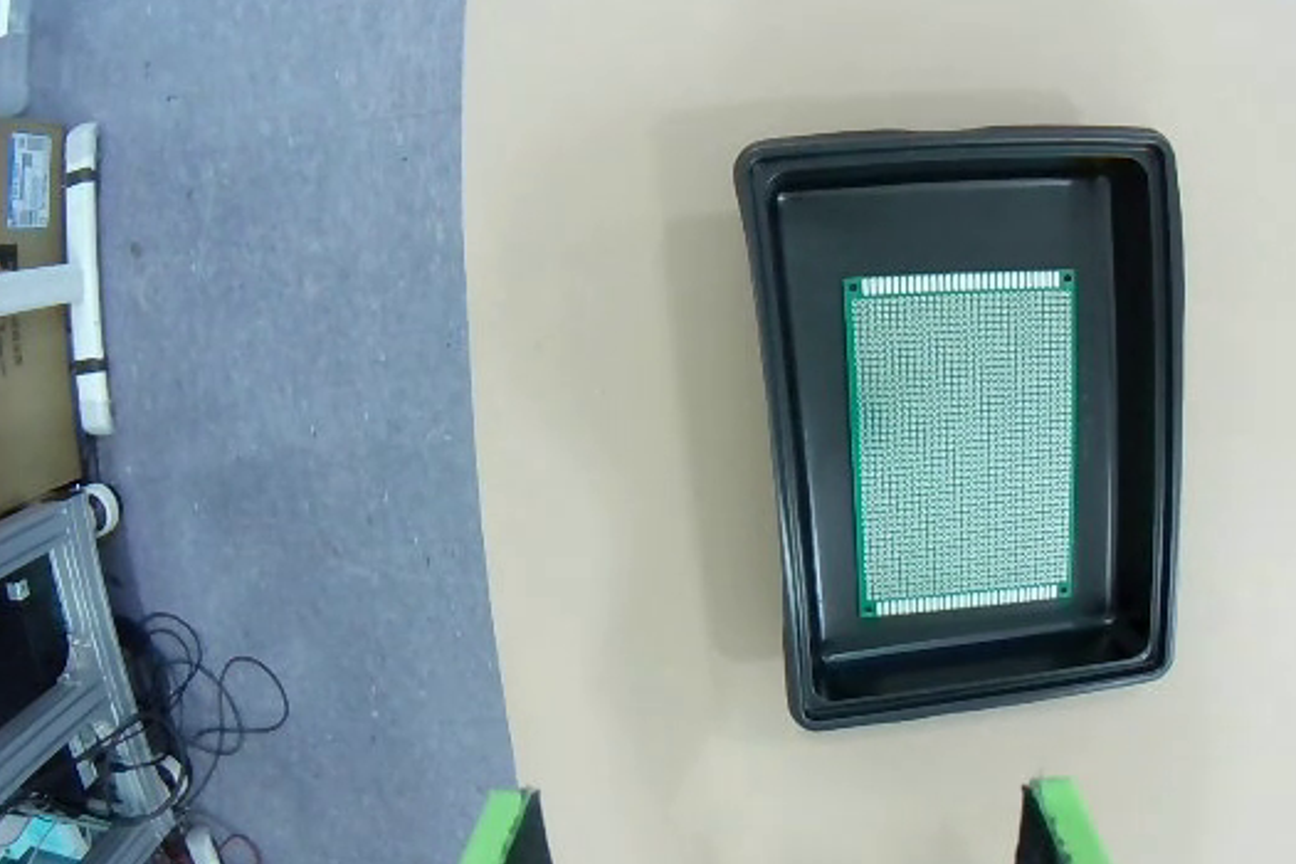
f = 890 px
The distance between the lens and the BCB at column 959, row 443 is 300 mm.
The real-world length of the BCB at column 959, row 443 comes to approximately 119 mm.
